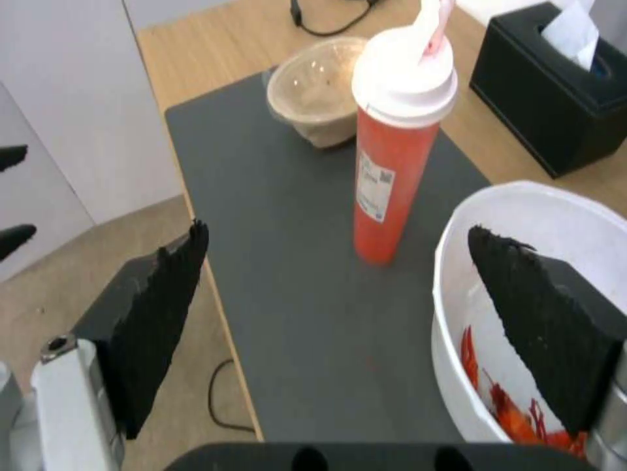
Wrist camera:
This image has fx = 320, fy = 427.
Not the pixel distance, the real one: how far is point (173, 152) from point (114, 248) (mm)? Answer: ~1034 millimetres.
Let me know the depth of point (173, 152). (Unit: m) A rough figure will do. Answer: ~0.51 metres.
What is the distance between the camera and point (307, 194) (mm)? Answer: ~459 millimetres.
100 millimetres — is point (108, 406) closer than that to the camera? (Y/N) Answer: Y.
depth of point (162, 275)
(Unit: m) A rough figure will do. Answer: ~0.09 metres.
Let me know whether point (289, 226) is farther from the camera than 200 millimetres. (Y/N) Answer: Y.
